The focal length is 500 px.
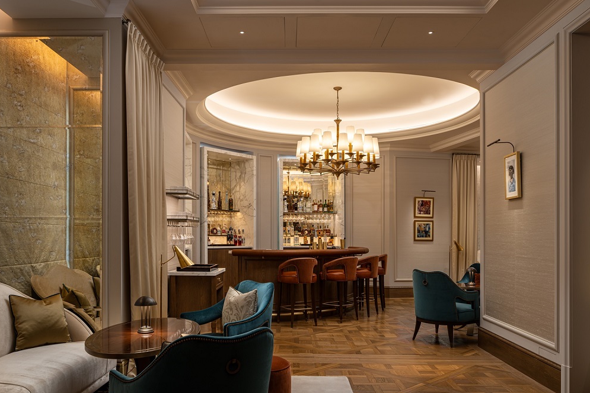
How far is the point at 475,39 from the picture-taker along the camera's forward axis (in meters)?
4.76

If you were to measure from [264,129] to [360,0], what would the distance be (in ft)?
18.3

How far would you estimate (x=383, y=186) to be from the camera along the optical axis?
10021 mm

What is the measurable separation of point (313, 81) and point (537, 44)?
3.34 m

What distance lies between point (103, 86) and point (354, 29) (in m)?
2.19

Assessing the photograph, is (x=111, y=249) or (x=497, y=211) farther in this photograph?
(x=497, y=211)

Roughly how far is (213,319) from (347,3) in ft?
9.54

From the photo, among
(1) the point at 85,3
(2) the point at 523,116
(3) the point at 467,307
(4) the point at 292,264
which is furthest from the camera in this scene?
(4) the point at 292,264

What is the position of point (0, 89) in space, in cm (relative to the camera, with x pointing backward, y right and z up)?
(-396, -228, 84)

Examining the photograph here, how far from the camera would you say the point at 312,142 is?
7148 mm

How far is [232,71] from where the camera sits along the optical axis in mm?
5492

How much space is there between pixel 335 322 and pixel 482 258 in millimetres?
2521

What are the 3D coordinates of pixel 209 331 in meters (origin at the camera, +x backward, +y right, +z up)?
(-6.34, -1.06, -1.69)

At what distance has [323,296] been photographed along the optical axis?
763cm

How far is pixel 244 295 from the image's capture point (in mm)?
3874

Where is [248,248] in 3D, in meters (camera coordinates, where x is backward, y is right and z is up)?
(-9.65, -0.88, -0.99)

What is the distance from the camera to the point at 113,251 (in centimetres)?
397

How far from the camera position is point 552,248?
4.08 meters

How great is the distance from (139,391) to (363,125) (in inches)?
330

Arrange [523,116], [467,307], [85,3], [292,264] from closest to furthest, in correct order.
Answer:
[85,3] < [523,116] < [467,307] < [292,264]

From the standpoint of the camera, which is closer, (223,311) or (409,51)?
(223,311)

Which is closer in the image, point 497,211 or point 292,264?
point 497,211

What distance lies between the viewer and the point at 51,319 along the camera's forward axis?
3663 mm
